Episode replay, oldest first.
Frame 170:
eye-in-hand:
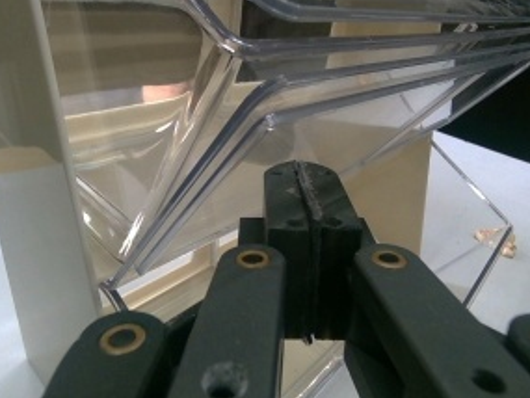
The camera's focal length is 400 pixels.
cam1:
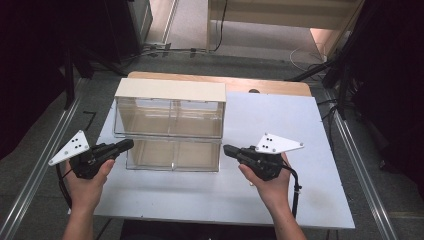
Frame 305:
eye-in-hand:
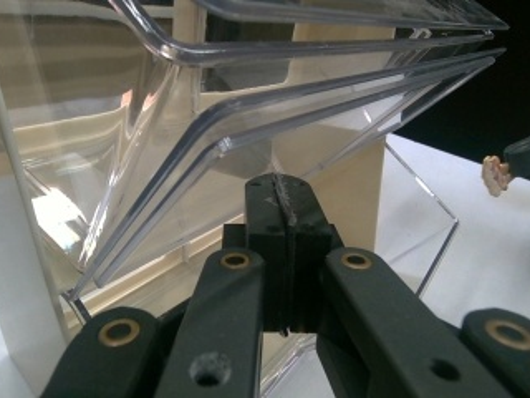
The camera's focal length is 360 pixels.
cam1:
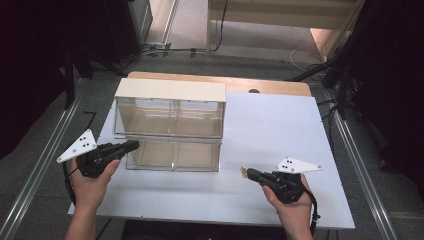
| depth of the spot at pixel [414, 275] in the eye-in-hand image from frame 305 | 0.344 m |
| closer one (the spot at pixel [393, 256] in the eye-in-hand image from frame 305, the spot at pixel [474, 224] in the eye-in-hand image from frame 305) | the spot at pixel [393, 256] in the eye-in-hand image from frame 305 |
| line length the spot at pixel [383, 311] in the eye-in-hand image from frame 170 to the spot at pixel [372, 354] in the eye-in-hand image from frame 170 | 0.014 m |
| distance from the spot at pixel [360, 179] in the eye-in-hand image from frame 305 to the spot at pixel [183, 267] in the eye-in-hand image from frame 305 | 0.168 m |
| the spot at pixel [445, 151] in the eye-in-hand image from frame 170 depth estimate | 0.615 m |
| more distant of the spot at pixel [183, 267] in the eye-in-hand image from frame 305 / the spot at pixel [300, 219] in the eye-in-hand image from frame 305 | the spot at pixel [183, 267] in the eye-in-hand image from frame 305 |
